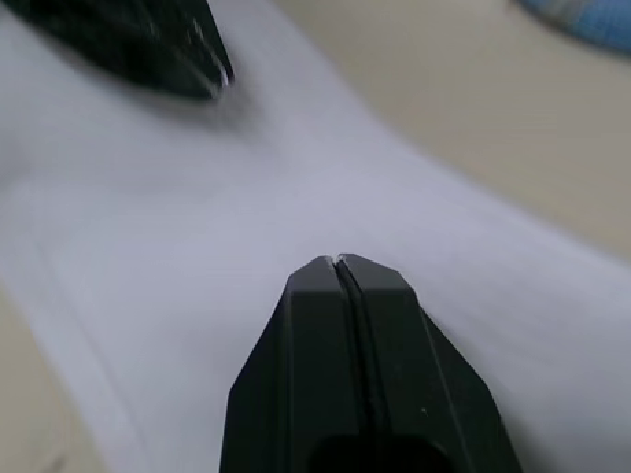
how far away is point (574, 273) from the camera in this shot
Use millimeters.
roughly 97 millimeters
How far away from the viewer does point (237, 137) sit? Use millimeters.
roughly 129 millimeters
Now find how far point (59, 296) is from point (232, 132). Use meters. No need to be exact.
roughly 0.05 meters
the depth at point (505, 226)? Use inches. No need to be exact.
roughly 4 inches
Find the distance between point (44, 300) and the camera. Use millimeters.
roughly 111 millimeters
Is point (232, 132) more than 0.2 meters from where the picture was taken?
no
